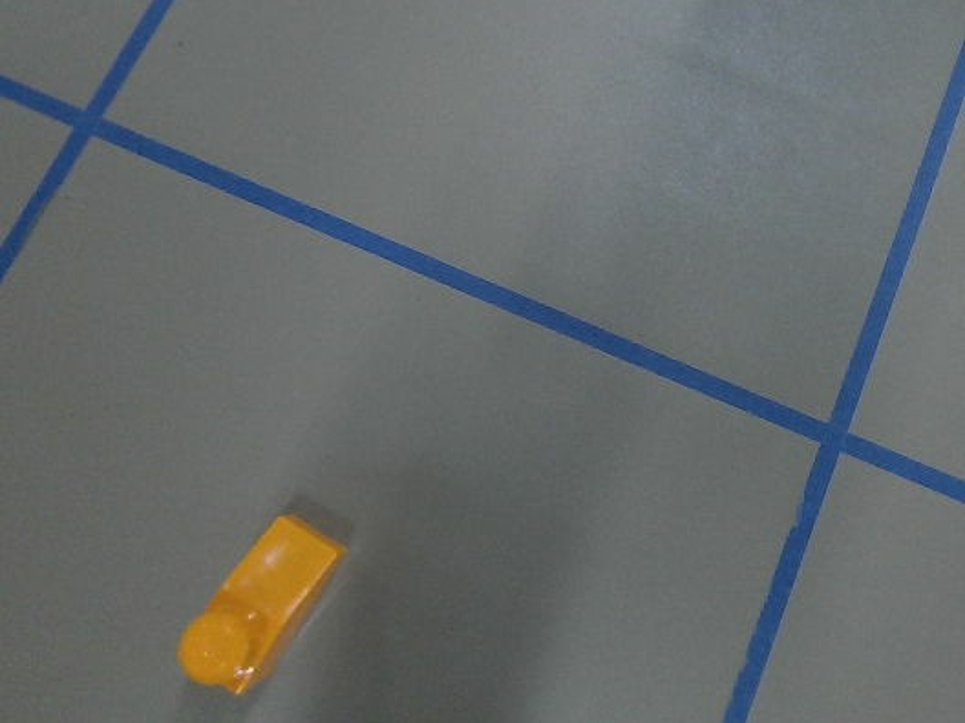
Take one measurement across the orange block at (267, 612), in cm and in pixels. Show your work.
True size: about 3.7 cm
Edges: (223, 583), (296, 631)
Apparent size = sqrt((296 - 223)^2 + (631 - 583)^2) = 87 px
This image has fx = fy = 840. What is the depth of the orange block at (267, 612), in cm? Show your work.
Depth = focal length * true size / apparent size = 840 * 3.7 / 87 = 35.7 cm
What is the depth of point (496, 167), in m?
0.425
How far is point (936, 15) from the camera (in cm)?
45.5
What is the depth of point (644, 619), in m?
0.381
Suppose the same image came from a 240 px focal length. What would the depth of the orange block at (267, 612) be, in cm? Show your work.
Depth = focal length * true size / apparent size = 240 * 3.7 / 87 = 10.2 cm
